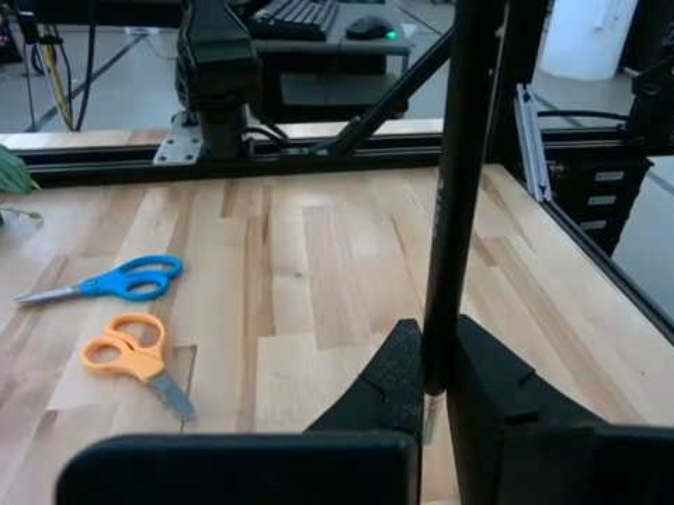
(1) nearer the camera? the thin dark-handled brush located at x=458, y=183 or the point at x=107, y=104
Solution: the thin dark-handled brush located at x=458, y=183
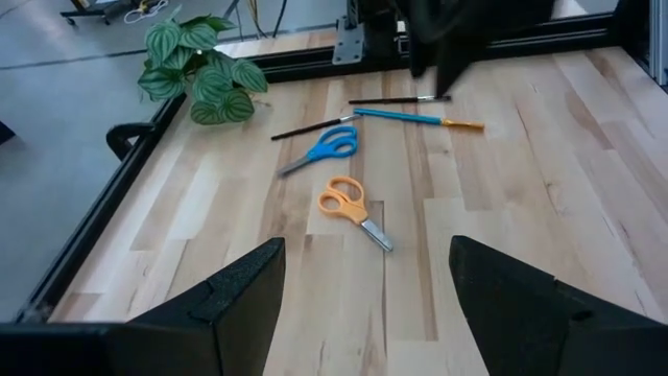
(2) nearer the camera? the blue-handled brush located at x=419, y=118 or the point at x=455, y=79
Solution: the point at x=455, y=79
